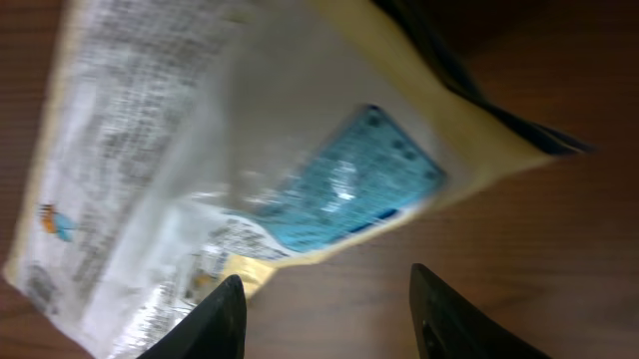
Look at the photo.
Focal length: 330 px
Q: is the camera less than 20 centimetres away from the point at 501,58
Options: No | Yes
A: Yes
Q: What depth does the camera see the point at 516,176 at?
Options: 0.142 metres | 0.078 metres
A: 0.142 metres
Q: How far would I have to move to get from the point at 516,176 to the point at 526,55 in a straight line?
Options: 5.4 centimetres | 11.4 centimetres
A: 5.4 centimetres
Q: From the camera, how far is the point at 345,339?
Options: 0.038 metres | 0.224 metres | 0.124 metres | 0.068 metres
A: 0.224 metres
